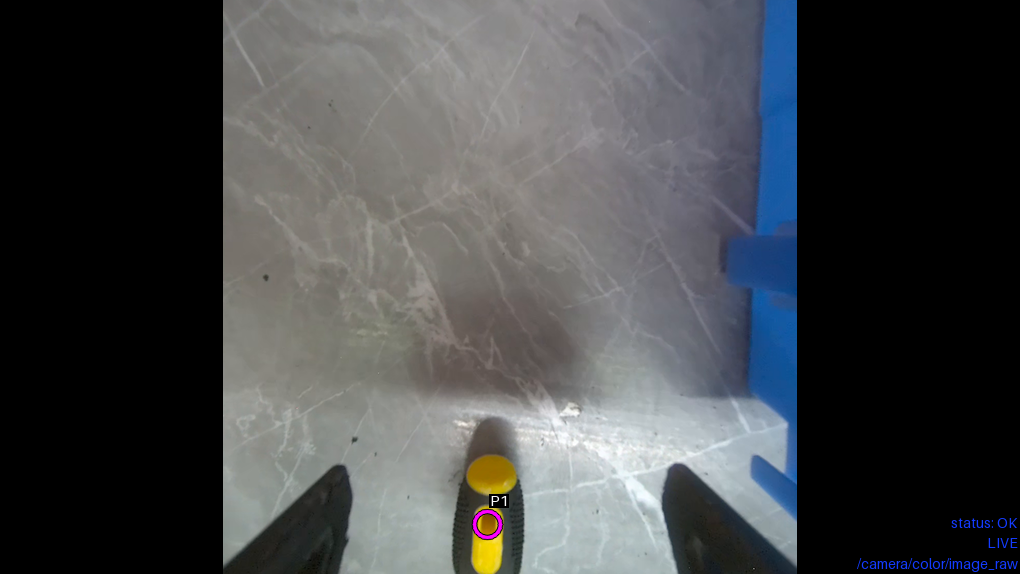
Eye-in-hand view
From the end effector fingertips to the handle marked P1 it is 3 centimeters.
